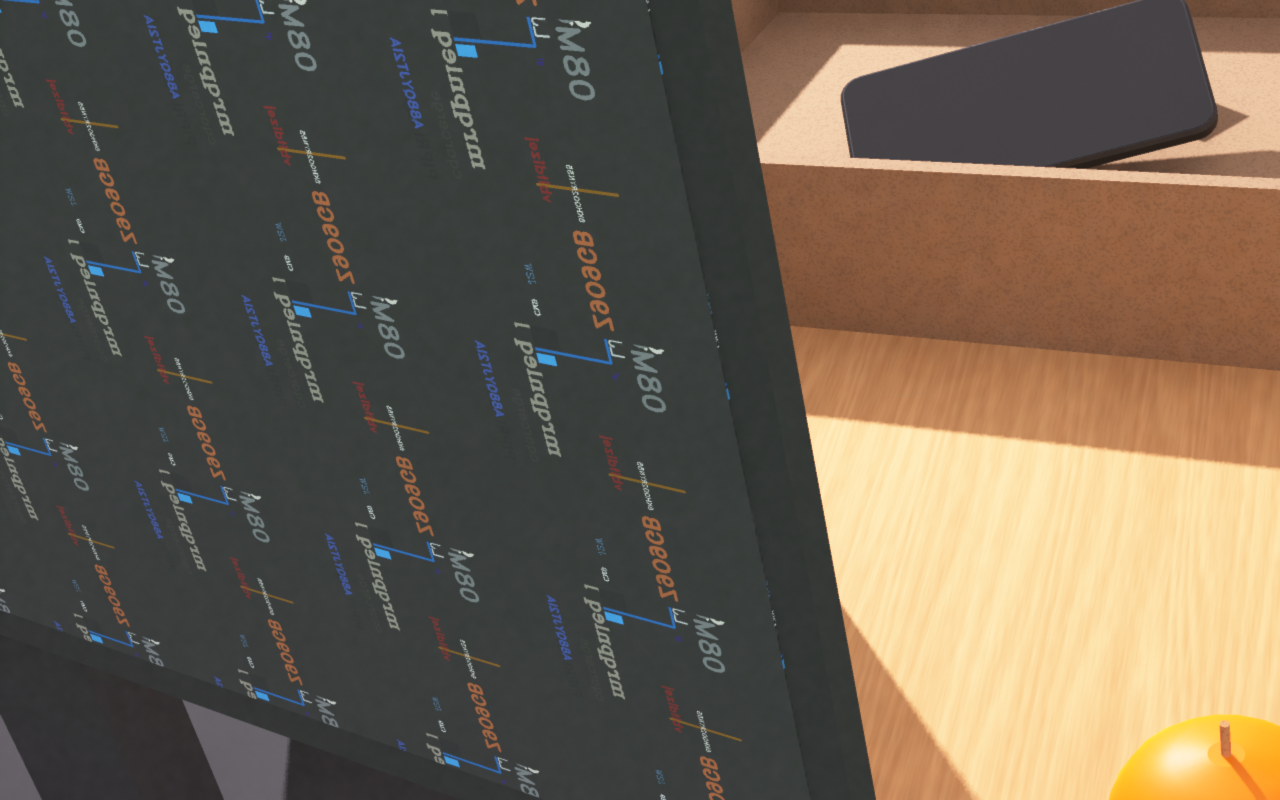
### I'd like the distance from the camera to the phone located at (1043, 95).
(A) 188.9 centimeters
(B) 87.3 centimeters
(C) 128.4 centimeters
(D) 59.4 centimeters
(B)

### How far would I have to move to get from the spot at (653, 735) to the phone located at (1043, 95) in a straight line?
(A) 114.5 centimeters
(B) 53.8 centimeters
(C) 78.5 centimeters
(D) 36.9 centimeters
(B)

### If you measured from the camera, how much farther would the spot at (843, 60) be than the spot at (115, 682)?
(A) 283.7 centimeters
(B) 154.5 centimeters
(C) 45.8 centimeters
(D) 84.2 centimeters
(C)

